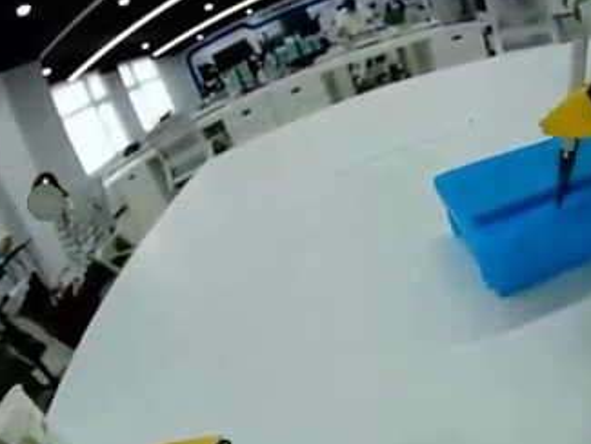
What's the additional depth of the point at [339, 31] compared with the point at [517, 237], in meters?

4.867

Is the tweezers at [564, 173] more in the foreground than the point at [482, 417]?

No.

Which is the closer of the two, the open shallow tub at [553, 215] or the point at [211, 284]?

open shallow tub at [553, 215]

Of the point at [535, 368] and the point at [524, 10], which one is farther from the camera?

point at [524, 10]

The point at [186, 432] — depth, in meters?

0.269

